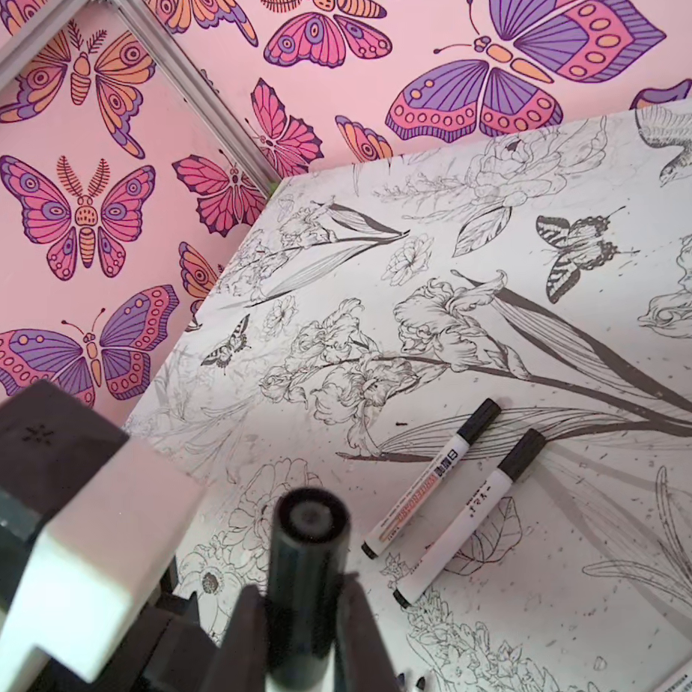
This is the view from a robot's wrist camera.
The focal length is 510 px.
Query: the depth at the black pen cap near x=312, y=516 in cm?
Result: 8.2
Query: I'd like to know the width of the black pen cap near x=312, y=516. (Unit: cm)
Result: 1.2
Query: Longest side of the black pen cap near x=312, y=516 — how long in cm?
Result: 3.5
